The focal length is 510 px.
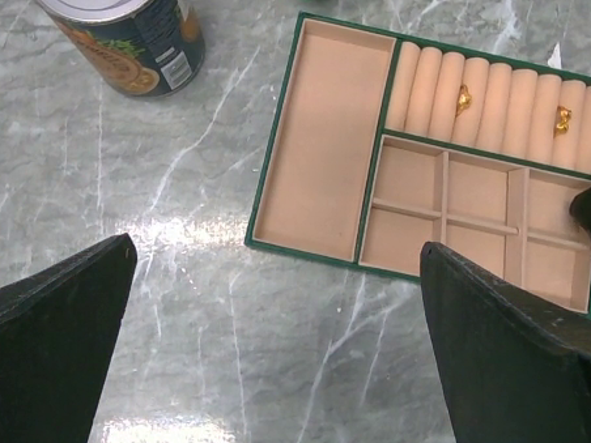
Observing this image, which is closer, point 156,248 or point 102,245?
point 102,245

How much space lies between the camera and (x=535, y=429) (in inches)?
3.11

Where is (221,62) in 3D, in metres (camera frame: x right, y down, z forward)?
(-0.050, -0.109, 0.343)

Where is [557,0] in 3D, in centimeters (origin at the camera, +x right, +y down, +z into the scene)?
(18.9, -15.9, 35.7)

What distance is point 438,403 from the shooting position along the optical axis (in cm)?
32.4

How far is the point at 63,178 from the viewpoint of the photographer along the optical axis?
1.087 ft

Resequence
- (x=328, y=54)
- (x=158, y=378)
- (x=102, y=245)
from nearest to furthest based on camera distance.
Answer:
(x=102, y=245)
(x=158, y=378)
(x=328, y=54)

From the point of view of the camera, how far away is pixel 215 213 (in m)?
0.332

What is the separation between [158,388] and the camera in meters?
0.320

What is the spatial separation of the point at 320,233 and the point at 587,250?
171mm

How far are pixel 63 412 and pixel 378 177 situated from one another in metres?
0.257

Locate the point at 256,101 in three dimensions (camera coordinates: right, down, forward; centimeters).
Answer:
(-2.6, -8.1, 34.1)

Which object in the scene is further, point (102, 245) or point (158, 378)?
point (158, 378)

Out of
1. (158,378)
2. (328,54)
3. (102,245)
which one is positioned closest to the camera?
(102,245)

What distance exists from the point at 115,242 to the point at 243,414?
0.701 ft

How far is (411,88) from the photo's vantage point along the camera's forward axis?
326 millimetres

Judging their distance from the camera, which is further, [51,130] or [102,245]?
[51,130]

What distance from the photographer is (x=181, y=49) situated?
294mm

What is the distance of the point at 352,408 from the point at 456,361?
0.731 ft

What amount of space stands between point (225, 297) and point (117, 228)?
0.272 ft

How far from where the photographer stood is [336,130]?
0.340 meters

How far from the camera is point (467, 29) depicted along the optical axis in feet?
1.155

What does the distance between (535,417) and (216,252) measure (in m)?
0.265
